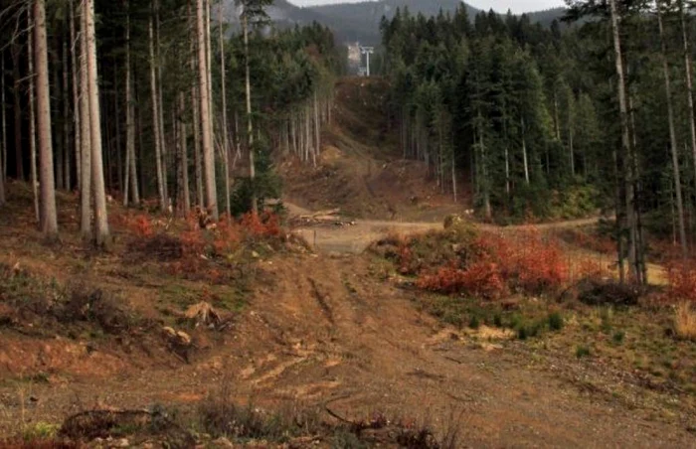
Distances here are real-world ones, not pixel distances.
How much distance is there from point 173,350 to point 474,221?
44908 millimetres

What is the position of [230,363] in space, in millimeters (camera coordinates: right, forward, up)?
(-1966, 10508, -2314)

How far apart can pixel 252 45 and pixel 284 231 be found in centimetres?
1193

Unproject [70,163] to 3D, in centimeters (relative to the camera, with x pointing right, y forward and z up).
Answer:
(-1372, 3109, 302)

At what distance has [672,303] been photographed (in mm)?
16984

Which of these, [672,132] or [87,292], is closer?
[87,292]

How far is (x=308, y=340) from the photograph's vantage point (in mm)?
12281

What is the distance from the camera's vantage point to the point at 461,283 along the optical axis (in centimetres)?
1758

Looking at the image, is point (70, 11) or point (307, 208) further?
point (307, 208)

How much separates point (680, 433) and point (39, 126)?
51.7 feet

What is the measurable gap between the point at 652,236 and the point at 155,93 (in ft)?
136

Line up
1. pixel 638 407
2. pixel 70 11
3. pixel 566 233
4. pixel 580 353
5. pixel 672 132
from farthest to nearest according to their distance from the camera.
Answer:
1. pixel 566 233
2. pixel 672 132
3. pixel 70 11
4. pixel 580 353
5. pixel 638 407

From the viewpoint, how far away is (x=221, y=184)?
3469 cm

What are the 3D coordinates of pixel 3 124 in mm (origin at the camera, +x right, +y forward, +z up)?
(-14445, 26406, 4190)

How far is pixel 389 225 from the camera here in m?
47.7

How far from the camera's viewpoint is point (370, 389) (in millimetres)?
9508

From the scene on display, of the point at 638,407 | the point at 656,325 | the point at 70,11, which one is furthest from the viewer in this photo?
the point at 70,11

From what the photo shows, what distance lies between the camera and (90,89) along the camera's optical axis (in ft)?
54.2

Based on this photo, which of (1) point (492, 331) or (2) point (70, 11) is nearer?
(1) point (492, 331)

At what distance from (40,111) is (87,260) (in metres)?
4.27

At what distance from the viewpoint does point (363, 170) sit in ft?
247

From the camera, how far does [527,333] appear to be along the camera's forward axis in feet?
45.5

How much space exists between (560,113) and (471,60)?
17265mm
